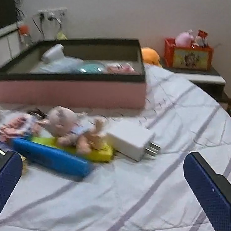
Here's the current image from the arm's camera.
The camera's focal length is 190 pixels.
> Please give distance of the white plug-in charger at (132, 138) from the long blue plastic case at (52, 158).
0.093 meters
> What's the end-to-end length of the white plug-in charger at (132, 138)?
0.067 meters
> Could you estimate how far the long blue plastic case at (52, 158) is from the camera?
0.202 meters
